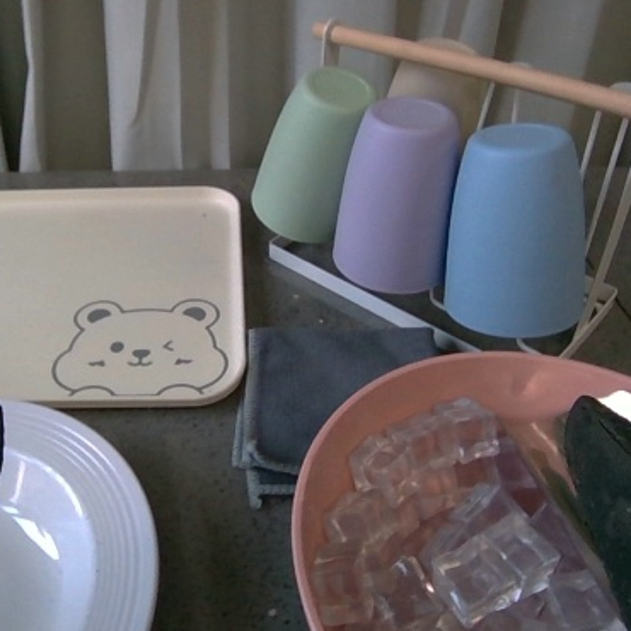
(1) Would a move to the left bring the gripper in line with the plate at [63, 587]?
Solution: Yes
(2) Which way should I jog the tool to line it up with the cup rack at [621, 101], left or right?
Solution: Right
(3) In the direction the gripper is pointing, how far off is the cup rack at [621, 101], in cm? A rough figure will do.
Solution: 29 cm
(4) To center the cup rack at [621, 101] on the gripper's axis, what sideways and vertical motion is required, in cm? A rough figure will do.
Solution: 21 cm to the right; 4 cm down
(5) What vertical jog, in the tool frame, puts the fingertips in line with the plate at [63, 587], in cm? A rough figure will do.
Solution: 22 cm down
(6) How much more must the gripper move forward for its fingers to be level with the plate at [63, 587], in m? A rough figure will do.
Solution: 0.12 m
